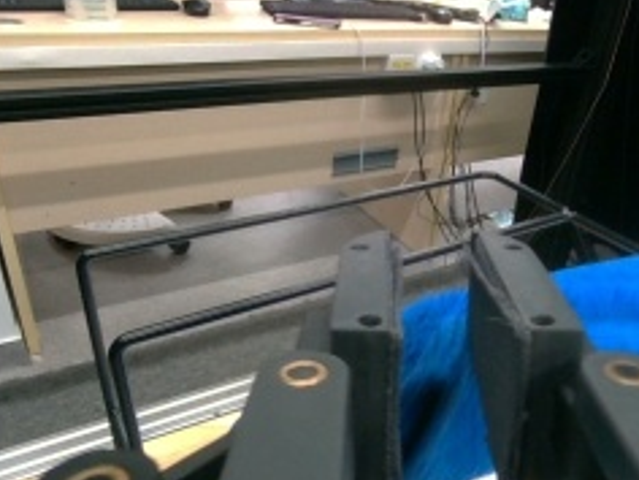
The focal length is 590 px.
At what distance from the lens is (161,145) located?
1378 mm

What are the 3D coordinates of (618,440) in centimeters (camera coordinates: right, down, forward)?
(2.9, 2.0, 5.5)

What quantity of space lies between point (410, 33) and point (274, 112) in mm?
405

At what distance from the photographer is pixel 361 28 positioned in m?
1.47

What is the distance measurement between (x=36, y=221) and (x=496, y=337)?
4.580 ft

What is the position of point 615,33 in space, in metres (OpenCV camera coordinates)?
(0.704, -0.489, 1.337)

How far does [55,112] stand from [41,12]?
1.566ft

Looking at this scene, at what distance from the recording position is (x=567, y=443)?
0.229 feet

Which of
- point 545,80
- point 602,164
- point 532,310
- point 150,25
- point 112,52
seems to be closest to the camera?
point 532,310

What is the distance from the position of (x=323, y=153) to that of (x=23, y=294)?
78.7 centimetres

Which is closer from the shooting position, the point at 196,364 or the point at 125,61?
the point at 125,61

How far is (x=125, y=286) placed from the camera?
5.650 ft

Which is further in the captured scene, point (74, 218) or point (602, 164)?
point (602, 164)

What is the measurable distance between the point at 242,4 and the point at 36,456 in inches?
46.48

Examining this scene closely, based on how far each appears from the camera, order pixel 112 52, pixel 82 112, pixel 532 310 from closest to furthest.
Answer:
pixel 532 310
pixel 82 112
pixel 112 52

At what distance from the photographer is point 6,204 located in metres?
1.28

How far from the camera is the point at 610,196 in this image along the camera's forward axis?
157.7cm

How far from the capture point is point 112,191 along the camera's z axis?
137.3cm

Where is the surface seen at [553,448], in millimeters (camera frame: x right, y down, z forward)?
(31, 27, 74)

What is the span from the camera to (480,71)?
4.136 feet

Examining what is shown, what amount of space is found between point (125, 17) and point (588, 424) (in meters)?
1.42

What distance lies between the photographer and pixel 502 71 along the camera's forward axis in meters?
1.29

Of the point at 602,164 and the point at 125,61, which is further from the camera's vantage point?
the point at 602,164
